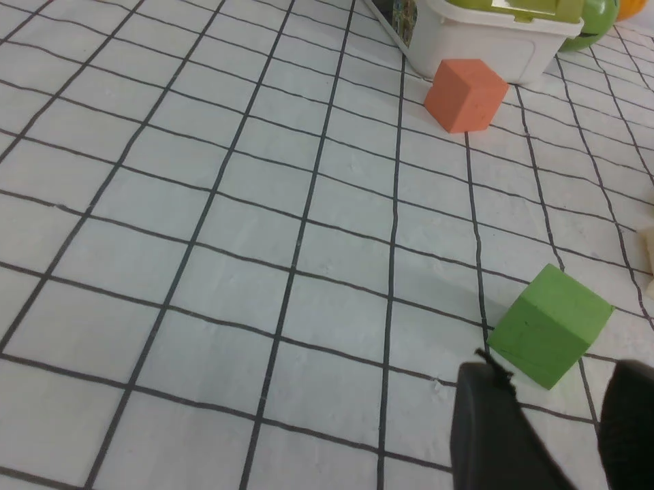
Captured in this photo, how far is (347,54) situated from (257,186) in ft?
0.603

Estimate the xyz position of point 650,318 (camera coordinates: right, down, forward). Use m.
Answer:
(0.172, 0.039, 0.333)

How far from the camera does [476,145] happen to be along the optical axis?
41.4cm

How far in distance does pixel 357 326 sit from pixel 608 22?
0.426 m

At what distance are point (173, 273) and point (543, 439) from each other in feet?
0.553

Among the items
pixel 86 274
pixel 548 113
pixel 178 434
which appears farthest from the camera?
pixel 548 113

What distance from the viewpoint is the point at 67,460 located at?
7.63 inches

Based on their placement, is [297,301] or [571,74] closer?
[297,301]

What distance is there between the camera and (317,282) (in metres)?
0.281

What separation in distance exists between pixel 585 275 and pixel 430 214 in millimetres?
91

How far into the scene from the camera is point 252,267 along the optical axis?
10.89 inches

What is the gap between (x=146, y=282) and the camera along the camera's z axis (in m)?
0.254

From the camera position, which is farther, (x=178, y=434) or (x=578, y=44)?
(x=578, y=44)

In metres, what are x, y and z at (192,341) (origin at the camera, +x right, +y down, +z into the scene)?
(-0.053, 0.038, 0.239)

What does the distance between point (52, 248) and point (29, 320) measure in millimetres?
38

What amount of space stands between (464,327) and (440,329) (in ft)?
0.042

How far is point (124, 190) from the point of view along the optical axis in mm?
290

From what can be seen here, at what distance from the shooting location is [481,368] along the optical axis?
108mm

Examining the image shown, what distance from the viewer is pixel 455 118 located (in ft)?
1.333

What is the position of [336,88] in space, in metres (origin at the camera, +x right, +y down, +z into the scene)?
(0.007, -0.106, 0.418)

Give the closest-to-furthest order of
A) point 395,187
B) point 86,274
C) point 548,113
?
point 86,274 → point 395,187 → point 548,113

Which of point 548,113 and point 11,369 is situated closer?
point 11,369

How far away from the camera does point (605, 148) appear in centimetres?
46.4
